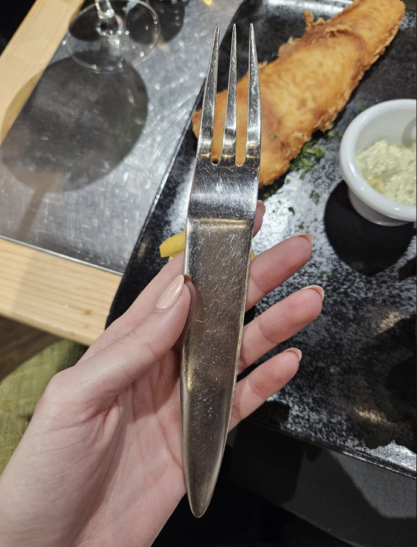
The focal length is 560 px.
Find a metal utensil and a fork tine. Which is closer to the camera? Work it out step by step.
Metal utensil: pixel (216, 278), depth: about 20.8 cm
Fork tine: pixel (231, 107), depth: about 23.7 cm
Compare the depths: 20.8 < 23.7
Answer: metal utensil
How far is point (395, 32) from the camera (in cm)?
30.3
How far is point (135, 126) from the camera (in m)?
0.32
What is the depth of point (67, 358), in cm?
29.9
